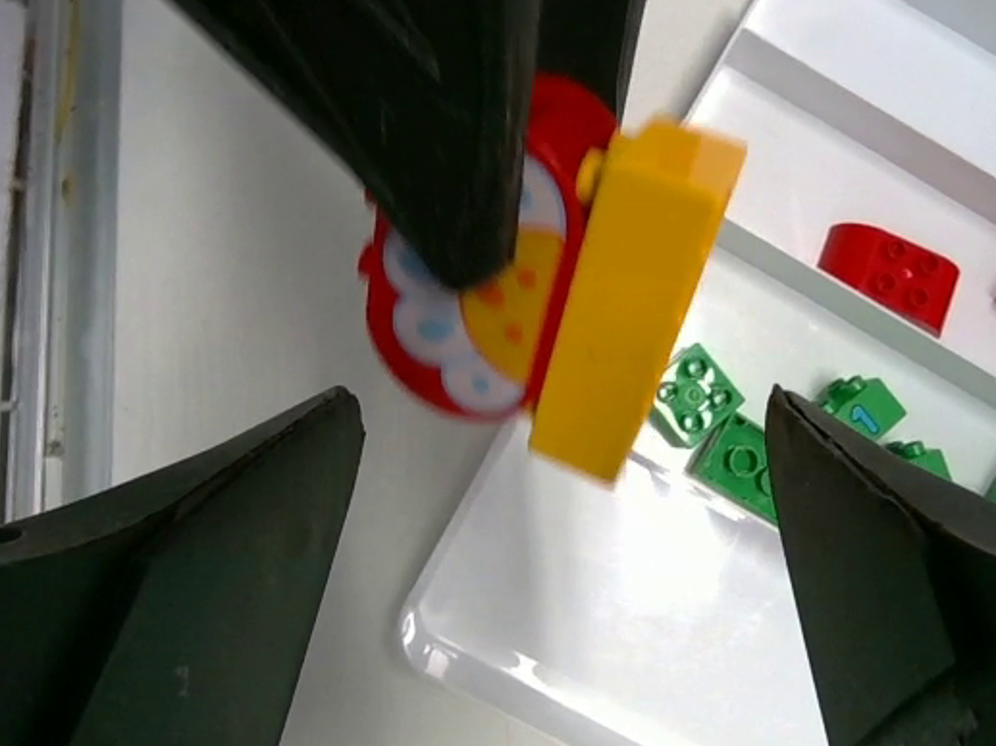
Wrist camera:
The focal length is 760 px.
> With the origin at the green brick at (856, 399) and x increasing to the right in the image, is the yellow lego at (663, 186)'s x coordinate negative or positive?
negative
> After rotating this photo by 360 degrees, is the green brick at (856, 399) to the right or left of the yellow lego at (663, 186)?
right
